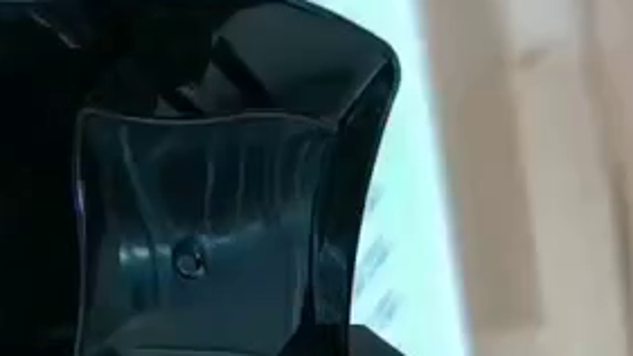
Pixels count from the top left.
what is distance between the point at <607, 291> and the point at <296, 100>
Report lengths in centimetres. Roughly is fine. 26
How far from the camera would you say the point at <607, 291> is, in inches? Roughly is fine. 13
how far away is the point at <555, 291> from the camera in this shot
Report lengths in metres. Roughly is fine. 0.35
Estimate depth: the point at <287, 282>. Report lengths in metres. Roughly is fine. 0.12
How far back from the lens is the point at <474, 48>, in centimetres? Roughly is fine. 35
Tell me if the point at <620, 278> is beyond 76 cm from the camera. no
